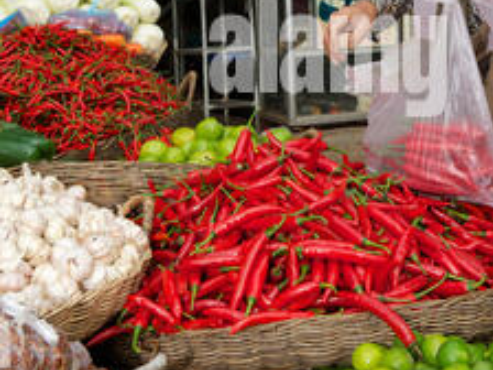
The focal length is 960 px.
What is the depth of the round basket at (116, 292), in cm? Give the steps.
Edges: (153, 200), (62, 336)
True size ~ 31.6 cm
Apparent size = sqrt((153 - 62)**2 + (336 - 200)**2) = 164 px
Distance = focal length * true size / apparent size = 960 * 31.6 / 164 = 185.0 cm
